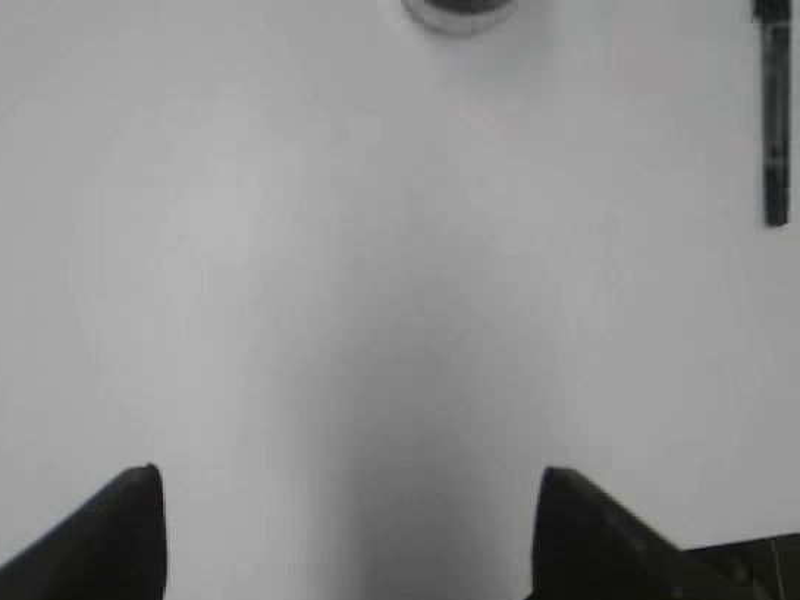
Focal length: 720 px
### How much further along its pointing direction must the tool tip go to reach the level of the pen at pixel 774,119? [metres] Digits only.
0.250

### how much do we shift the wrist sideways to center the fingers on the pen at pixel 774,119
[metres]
right 0.201

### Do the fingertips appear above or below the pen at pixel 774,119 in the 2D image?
below

